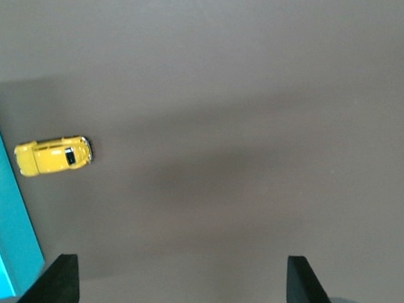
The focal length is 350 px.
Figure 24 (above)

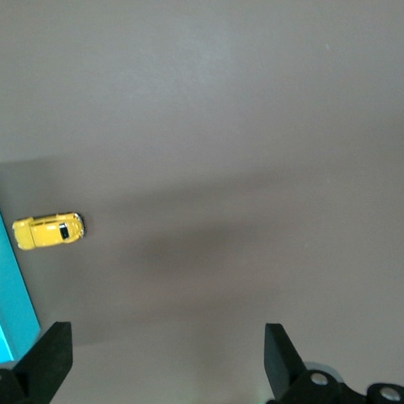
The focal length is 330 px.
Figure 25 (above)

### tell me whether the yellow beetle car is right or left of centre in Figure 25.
Left.

